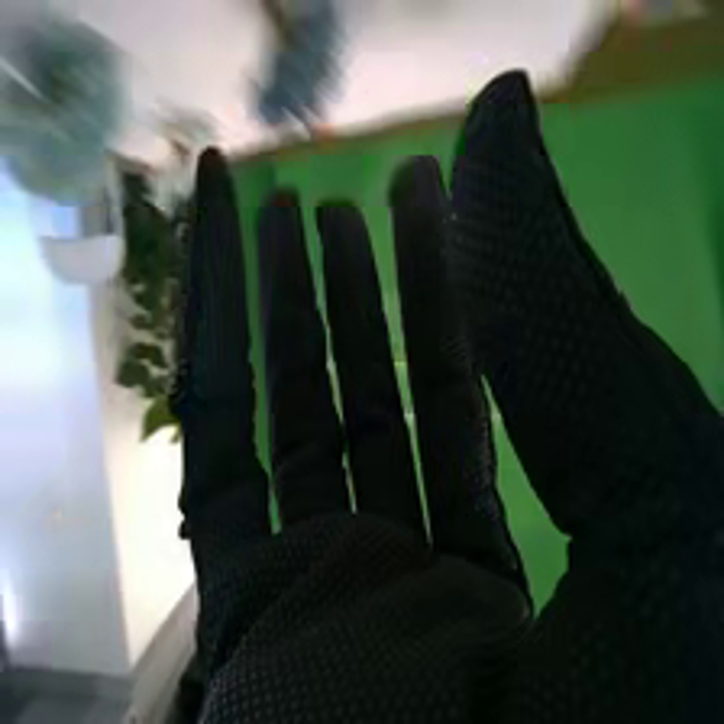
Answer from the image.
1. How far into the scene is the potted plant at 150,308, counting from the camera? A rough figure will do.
Approximately 2.7 metres
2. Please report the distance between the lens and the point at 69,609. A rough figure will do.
Approximately 2.6 metres
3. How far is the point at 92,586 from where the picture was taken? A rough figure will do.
Approximately 2.6 metres
